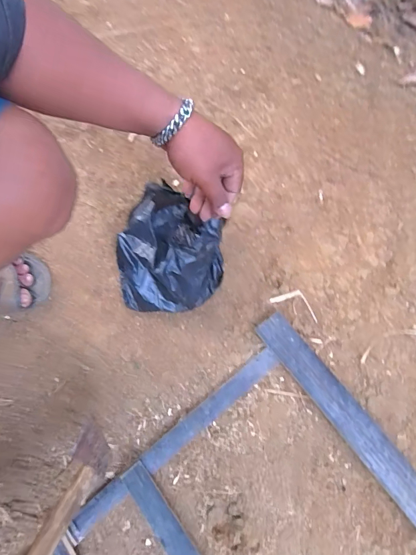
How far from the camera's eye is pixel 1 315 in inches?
23.97

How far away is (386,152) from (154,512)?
73.7cm

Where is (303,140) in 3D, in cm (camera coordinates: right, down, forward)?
(18.8, -27.5, 75.9)

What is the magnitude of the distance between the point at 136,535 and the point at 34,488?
0.521 feet

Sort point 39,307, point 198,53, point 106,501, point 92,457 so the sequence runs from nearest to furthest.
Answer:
point 92,457
point 106,501
point 39,307
point 198,53

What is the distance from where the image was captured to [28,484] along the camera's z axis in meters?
0.546

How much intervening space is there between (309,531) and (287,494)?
5.2 centimetres

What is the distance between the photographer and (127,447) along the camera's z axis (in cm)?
57.9

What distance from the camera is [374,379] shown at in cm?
64.3

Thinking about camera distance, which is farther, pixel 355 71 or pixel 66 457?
pixel 355 71

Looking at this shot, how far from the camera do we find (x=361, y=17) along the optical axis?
93.9 centimetres

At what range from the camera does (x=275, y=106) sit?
2.584ft

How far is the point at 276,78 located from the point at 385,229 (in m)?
0.387

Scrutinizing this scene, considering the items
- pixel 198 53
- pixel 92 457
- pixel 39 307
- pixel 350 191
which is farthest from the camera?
pixel 198 53

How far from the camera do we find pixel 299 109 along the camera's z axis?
2.579 feet

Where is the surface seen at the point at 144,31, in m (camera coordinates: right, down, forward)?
(-0.145, -0.564, 0.819)

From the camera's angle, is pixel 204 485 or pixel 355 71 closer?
pixel 204 485

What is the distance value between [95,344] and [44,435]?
0.150 metres

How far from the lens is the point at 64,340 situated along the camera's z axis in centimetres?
60.9

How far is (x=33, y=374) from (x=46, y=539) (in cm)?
24.8

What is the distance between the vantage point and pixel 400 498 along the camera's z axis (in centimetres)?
57.7

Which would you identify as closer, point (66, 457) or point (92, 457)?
point (92, 457)

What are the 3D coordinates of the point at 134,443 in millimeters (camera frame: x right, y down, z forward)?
(-112, 247, 582)
